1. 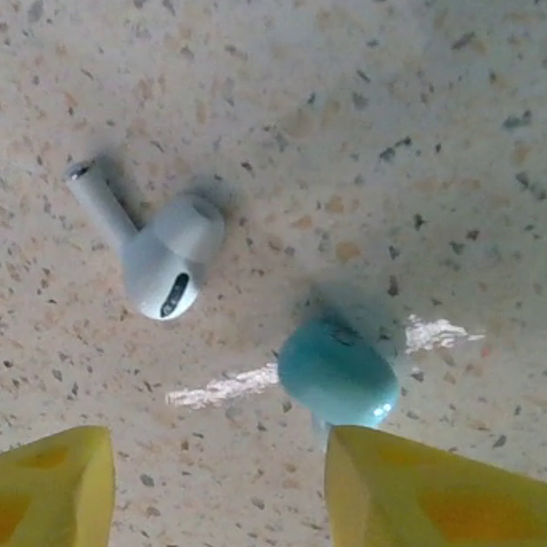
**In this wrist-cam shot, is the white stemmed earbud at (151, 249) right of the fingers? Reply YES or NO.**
NO.

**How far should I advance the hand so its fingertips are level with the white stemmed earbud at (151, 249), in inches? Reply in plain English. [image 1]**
Along the gripper's pointing direction, the white stemmed earbud at (151, 249) lies ahead of the fingertips by 1.3 inches.

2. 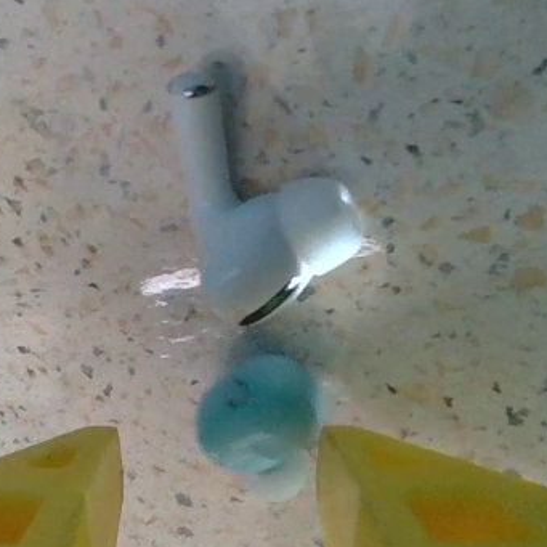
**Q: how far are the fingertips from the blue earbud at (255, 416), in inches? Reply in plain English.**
Measured at the fingertips, my distance to the blue earbud at (255, 416) is 0.3 inches.

